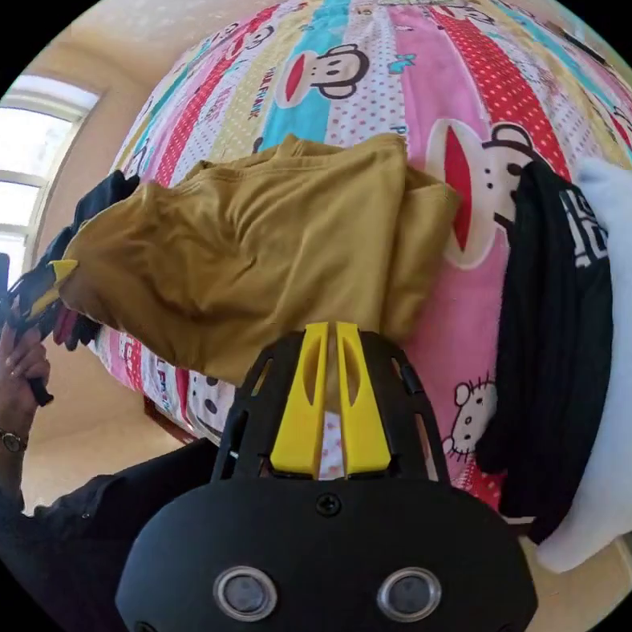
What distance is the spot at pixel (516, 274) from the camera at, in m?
0.15 metres
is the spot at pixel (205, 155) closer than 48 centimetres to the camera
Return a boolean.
True
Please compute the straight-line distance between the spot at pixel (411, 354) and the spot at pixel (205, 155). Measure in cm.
45 centimetres
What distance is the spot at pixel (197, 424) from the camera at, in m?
0.28 metres
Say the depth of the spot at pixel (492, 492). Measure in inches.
5 inches
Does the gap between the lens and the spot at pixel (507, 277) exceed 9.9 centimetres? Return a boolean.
True
